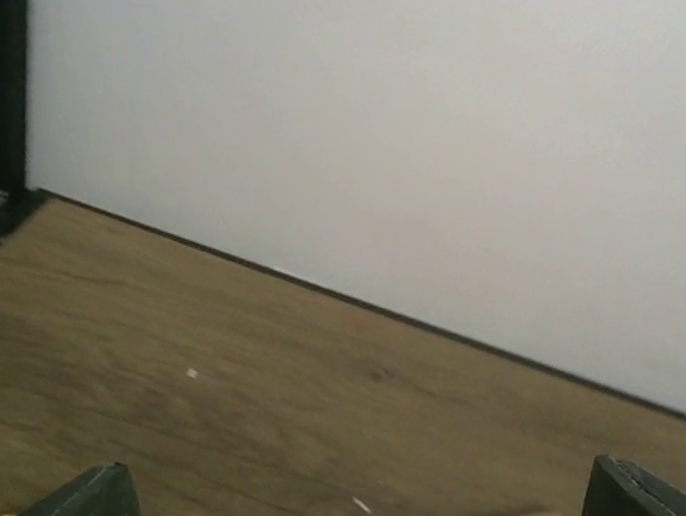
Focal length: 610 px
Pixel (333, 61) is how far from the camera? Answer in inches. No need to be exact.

22 inches

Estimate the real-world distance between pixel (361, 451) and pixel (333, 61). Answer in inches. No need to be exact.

14 inches

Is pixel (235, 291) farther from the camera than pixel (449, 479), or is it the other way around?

Pixel (235, 291)

